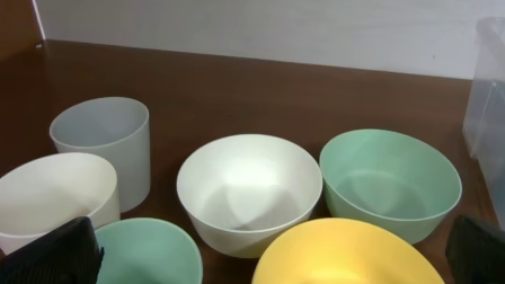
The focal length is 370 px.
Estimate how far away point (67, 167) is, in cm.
26.2
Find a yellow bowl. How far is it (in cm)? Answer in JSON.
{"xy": [337, 263], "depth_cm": 26.6}
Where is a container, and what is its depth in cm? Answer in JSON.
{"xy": [249, 184], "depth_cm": 35.3}
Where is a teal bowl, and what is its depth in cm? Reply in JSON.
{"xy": [392, 182], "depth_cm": 36.6}
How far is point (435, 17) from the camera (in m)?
0.561
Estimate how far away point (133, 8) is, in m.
0.635
